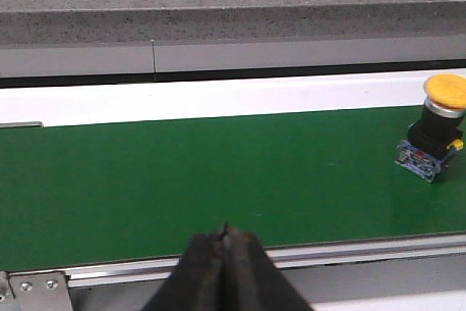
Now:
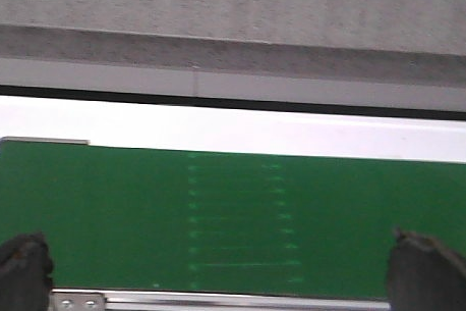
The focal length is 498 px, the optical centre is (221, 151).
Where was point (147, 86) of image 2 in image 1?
[104, 65]
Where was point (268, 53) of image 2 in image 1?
[223, 19]
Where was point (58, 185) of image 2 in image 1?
[11, 168]
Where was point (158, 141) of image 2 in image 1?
[119, 120]
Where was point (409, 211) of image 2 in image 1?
[374, 159]
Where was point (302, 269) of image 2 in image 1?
[268, 226]
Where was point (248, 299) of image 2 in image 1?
hidden
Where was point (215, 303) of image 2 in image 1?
hidden
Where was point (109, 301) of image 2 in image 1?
[71, 278]
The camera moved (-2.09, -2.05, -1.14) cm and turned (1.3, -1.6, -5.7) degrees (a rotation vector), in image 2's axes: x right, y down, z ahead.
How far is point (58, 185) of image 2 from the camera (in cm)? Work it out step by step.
Same point in image 1: (11, 168)
Lens distortion: small
Without the rotation = (11, 168) rotated by (-1.3, 1.6, 5.7) degrees = (26, 159)
Parallax in x = 26 - 58 = -32 px
Pixels from centre = 26 - 221 = -195 px
Depth = (focal length * move right - pixels from centre * move ahead) / parallax = (498 * (-2.09) - (-195) * (-1.14)) / (-32) = (-1040.82 - 222.3) / (-32) = -1263.12 / (-32) = 39.5 cm
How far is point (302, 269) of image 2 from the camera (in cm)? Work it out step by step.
Same point in image 1: (268, 226)
Lens distortion: small
Without the rotation = (268, 226) rotated by (-1.3, 1.6, 5.7) degrees = (274, 243)
Parallax in x = 274 - 302 = -28 px
Pixels from centre = 274 - 221 = 53 px
Depth = (focal length * move right - pixels from centre * move ahead) / parallax = (498 * (-2.09) - 53 * (-1.14)) / (-28) = (-1040.82 - (-60.42)) / (-28) = -980.4 / (-28) = 35.0 cm
